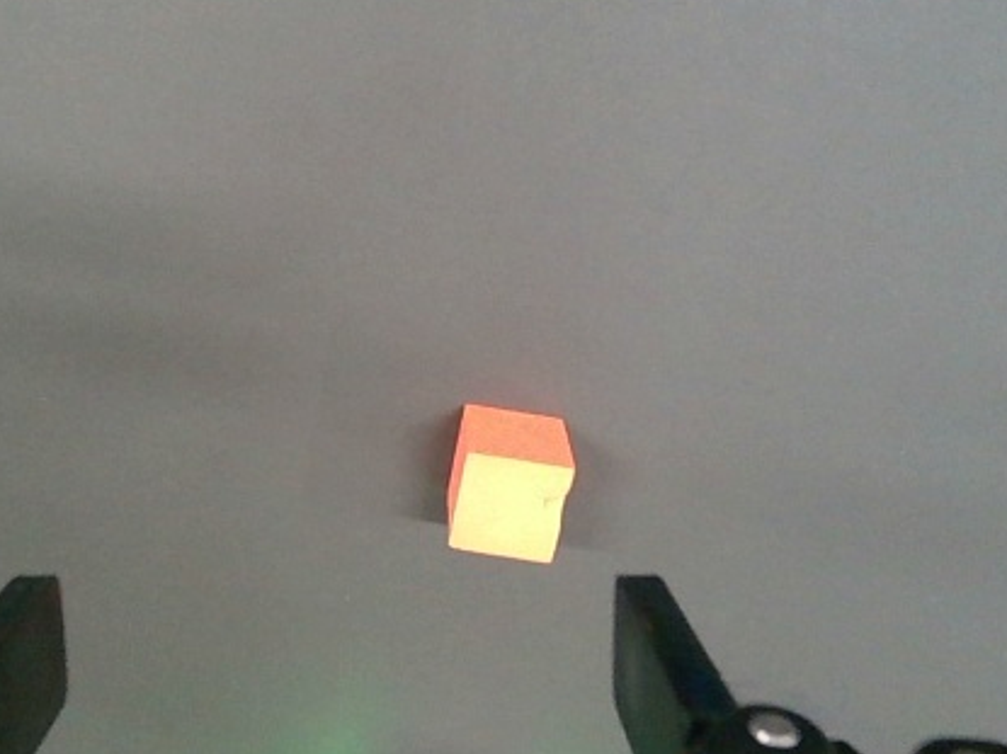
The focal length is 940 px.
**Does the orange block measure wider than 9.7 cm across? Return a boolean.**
False

